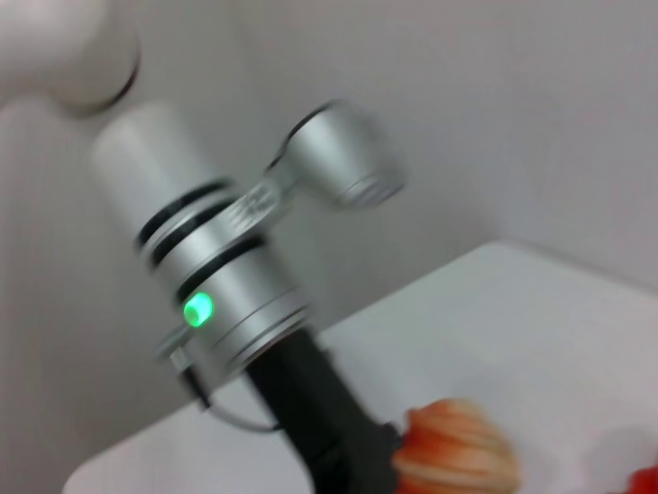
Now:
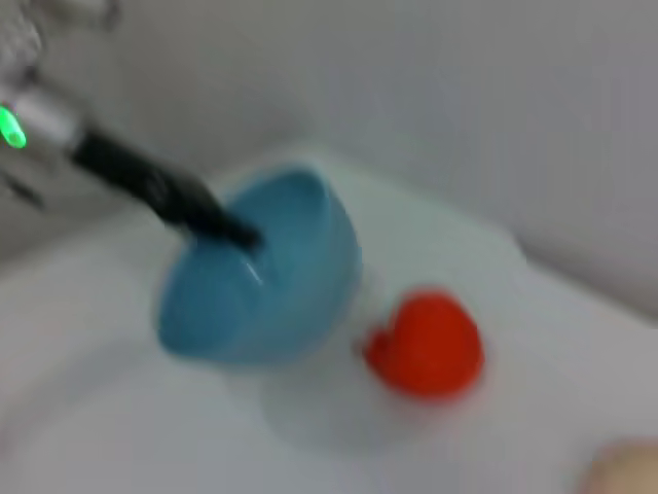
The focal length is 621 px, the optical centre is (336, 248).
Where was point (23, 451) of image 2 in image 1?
out of view
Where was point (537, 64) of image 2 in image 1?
out of view
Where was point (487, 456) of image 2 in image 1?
out of view
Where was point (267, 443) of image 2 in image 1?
out of view
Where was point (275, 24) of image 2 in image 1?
[462, 139]
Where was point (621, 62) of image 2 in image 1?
out of view
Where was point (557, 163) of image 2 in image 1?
out of view
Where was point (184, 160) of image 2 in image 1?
[359, 282]
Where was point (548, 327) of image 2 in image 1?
out of view
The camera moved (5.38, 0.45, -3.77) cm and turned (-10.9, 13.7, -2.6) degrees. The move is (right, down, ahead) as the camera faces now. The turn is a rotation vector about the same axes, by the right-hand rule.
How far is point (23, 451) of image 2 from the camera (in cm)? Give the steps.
Match in image 1: out of view, so can't triangulate
Depth ~ 46.2 cm
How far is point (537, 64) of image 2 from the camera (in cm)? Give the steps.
Match in image 1: out of view, so can't triangulate
Depth ~ 45.1 cm
